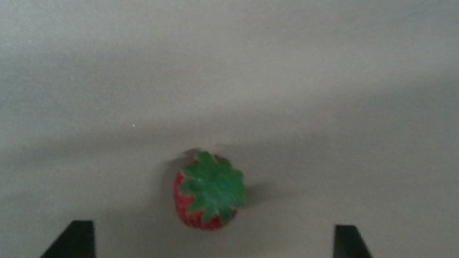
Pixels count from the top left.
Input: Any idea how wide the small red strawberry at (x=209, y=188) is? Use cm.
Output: Approximately 3.0 cm.
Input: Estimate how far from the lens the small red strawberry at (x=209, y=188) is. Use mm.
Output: 184 mm from the camera.
